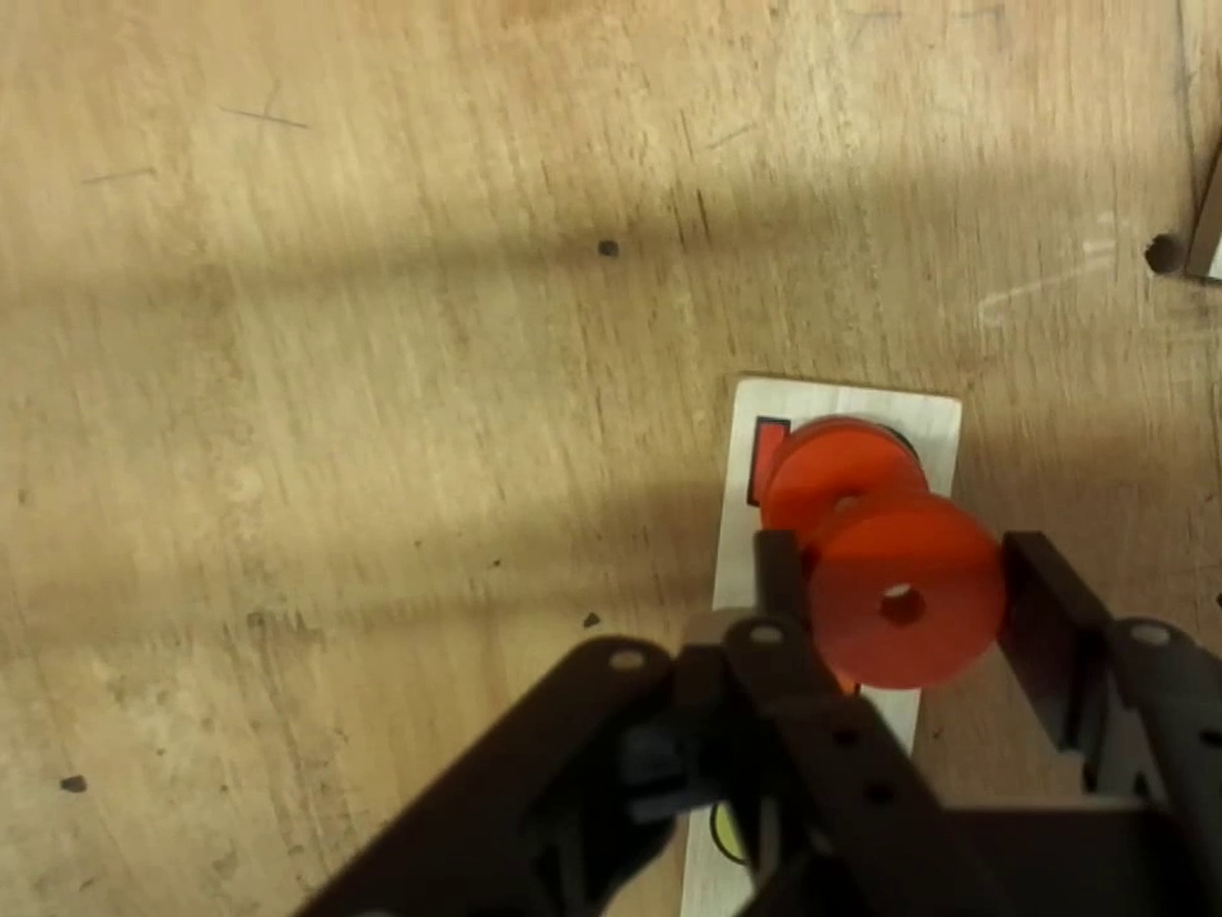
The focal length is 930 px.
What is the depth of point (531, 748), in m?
0.101
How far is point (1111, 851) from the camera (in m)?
0.090
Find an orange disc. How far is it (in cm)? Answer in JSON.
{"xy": [909, 600], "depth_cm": 16.9}
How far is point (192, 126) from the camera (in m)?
0.217
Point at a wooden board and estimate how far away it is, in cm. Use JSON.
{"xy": [778, 403], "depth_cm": 22.9}
